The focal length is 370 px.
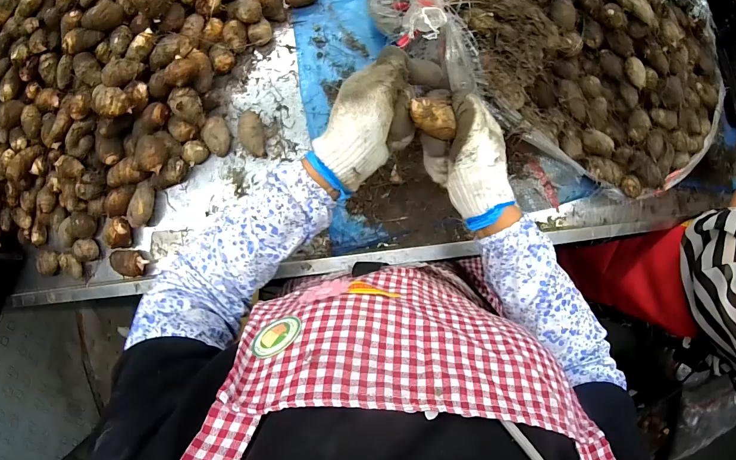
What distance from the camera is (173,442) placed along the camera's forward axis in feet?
0.477

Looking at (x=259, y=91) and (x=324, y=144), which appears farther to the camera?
(x=259, y=91)

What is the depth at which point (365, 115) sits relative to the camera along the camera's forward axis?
1.021 feet

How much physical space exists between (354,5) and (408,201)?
312 millimetres

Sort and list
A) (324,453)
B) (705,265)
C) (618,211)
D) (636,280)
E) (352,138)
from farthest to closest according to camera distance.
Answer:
(636,280) → (618,211) → (705,265) → (352,138) → (324,453)

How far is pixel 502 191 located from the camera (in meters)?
0.326

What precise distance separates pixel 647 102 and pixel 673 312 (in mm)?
360

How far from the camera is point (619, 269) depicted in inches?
23.51

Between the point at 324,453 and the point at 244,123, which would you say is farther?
the point at 244,123

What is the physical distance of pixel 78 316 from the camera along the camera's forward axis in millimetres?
1261

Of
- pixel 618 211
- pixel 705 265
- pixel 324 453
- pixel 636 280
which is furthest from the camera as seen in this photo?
pixel 636 280

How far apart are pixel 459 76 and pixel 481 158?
0.143 m

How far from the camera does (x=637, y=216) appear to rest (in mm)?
503

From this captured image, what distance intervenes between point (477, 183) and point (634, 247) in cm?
48.9

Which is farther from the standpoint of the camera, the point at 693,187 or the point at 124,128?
the point at 693,187

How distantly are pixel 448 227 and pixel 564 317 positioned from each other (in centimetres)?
20.4

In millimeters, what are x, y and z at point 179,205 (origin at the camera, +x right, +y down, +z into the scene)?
(-272, -39, 481)

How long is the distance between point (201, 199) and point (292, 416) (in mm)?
397

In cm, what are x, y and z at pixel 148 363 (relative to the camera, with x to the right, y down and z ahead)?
(-15.5, 9.0, 21.0)

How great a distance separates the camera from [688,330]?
0.432 m

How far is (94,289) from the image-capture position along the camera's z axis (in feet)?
1.463

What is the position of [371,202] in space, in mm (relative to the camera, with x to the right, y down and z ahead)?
(4, -36, 484)

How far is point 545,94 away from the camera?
1.514 feet
